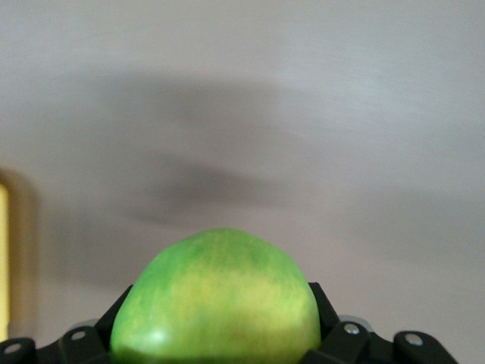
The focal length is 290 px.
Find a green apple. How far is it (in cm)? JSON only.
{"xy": [221, 297], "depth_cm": 10.0}
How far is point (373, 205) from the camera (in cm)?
31.2
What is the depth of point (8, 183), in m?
0.34
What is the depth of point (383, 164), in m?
0.30
